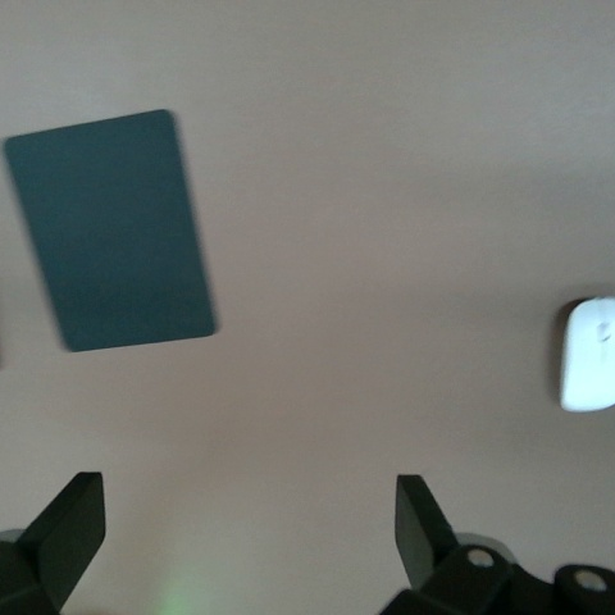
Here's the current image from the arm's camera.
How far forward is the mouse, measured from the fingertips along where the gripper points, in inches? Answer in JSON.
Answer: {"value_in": 11.0}
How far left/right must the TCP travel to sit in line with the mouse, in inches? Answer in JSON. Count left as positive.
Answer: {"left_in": -11.7}
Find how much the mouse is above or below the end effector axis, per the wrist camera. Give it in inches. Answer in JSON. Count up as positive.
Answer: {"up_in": 0.9}
